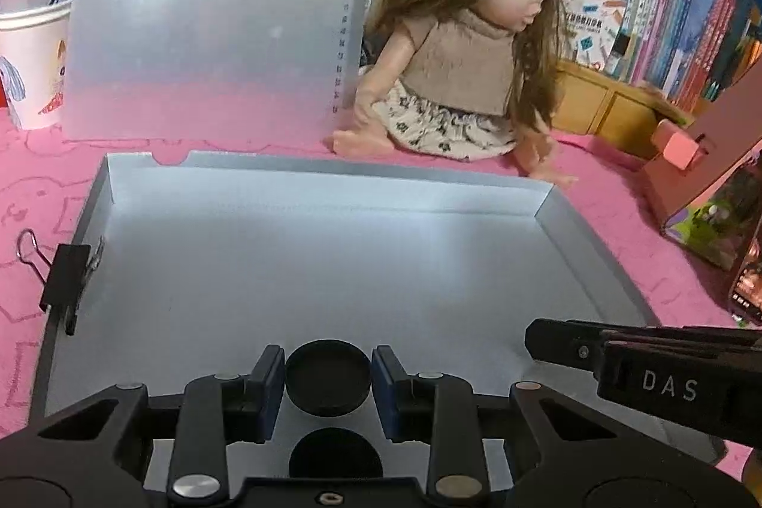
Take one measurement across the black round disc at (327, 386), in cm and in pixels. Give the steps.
Physical span ≈ 3.0 cm
Edge pixels: (327, 339), (327, 417)
Span in pixels = 417 - 339 = 78 px
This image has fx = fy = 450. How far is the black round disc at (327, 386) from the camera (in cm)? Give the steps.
Distance from the camera = focal length × physical span / span in pixels = 450 × 3.0 / 78 = 17.3 cm
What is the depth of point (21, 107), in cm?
26.6
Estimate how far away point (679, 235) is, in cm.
35.1
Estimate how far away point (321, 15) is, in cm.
31.0
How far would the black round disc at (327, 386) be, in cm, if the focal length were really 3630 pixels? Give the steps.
Distance from the camera = focal length × physical span / span in pixels = 3630 × 3.0 / 78 = 139.6 cm
